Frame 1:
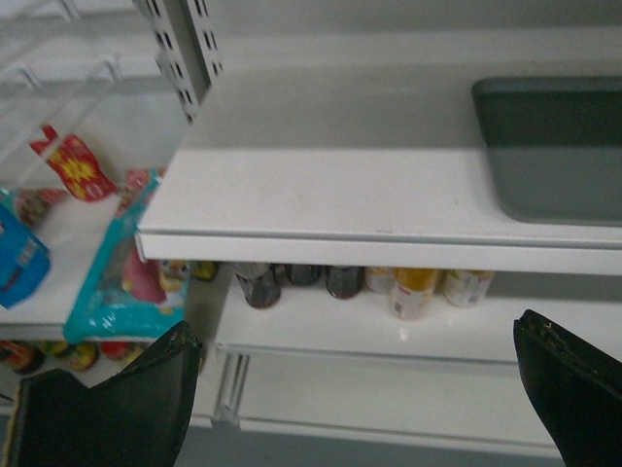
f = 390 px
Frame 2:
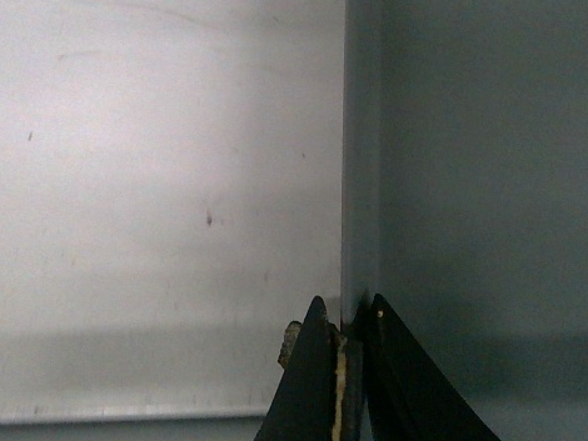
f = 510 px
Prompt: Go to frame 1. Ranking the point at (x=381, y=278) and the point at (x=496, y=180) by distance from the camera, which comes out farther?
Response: The point at (x=381, y=278), it's more distant.

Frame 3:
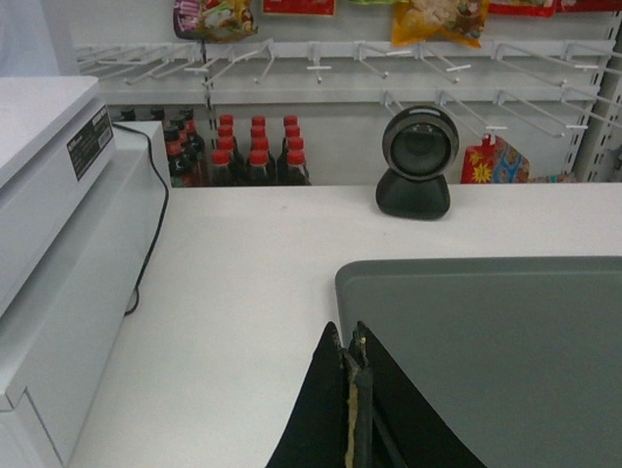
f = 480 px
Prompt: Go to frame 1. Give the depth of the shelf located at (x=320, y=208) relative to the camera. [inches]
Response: About 15.7 inches from the camera.

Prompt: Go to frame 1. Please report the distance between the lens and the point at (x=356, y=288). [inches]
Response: I'd say 25.4 inches.

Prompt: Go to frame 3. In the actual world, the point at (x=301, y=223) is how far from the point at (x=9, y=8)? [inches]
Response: Around 14.7 inches, point to point.

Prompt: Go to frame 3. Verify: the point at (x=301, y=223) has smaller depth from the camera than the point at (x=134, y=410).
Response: No.

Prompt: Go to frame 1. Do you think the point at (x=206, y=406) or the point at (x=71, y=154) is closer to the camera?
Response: The point at (x=71, y=154) is closest.

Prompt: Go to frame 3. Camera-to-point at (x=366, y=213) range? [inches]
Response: 24.0 inches, roughly.

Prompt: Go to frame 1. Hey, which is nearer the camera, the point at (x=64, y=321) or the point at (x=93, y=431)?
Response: The point at (x=93, y=431) is the nearer one.

